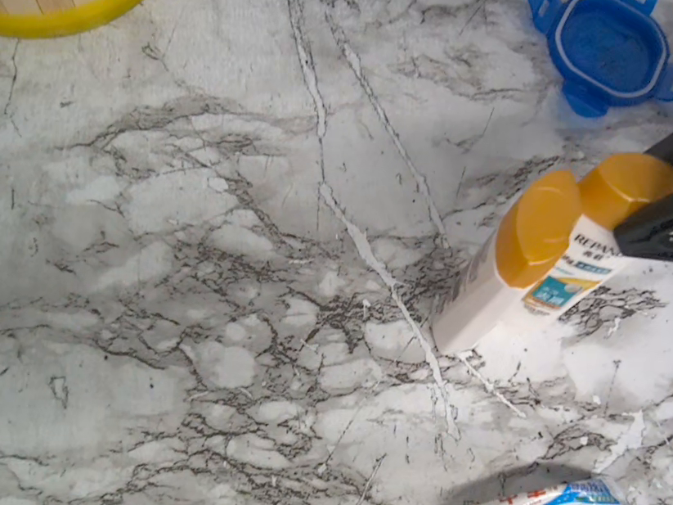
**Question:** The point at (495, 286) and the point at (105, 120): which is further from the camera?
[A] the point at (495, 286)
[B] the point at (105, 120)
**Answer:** B

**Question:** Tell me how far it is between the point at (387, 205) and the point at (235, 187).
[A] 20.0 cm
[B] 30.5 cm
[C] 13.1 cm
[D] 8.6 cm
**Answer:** D

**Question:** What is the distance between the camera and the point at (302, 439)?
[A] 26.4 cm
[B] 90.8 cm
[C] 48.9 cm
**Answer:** A

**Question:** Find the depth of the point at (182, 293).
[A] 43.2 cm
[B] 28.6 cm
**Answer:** B

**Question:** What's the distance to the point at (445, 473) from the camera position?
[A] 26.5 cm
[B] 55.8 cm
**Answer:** A

